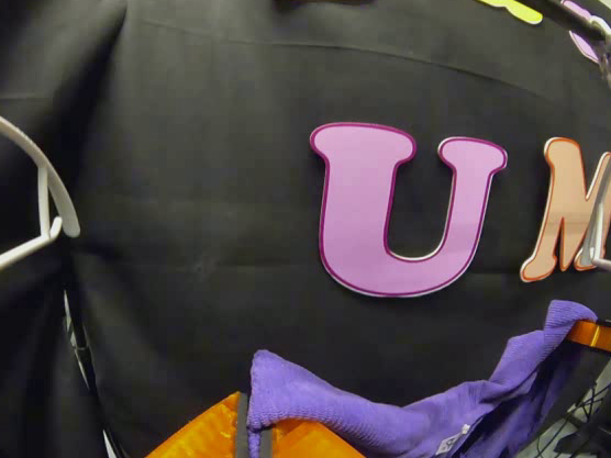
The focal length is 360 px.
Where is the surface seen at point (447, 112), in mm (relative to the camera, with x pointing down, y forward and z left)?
(-196, 470, -218)

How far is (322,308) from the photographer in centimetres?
48.3

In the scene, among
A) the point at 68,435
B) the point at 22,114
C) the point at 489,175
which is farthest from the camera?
the point at 489,175

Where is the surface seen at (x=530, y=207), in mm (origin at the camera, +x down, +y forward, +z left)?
(-45, 512, -388)

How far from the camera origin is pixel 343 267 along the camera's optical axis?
0.485m

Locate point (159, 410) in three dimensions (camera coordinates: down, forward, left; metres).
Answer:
(0.327, 0.451, 0.220)

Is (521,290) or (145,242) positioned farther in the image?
(521,290)

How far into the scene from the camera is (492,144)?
47.8 cm

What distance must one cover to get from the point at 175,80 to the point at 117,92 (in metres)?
0.077

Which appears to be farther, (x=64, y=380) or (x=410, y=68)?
(x=410, y=68)

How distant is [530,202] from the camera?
0.510 meters

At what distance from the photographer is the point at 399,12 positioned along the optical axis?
438mm

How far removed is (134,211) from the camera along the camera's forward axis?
39.5 centimetres

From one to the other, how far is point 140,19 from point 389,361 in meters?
0.692

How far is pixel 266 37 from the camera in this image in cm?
42.5

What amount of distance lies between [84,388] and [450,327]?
588 mm

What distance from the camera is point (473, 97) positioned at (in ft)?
1.530

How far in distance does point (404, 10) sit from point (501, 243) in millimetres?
449

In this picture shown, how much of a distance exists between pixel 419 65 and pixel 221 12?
300 mm

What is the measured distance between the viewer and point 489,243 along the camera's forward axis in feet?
1.706

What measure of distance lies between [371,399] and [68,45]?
731 mm

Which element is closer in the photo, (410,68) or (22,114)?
(22,114)

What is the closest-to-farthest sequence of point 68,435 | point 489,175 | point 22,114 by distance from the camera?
1. point 22,114
2. point 68,435
3. point 489,175
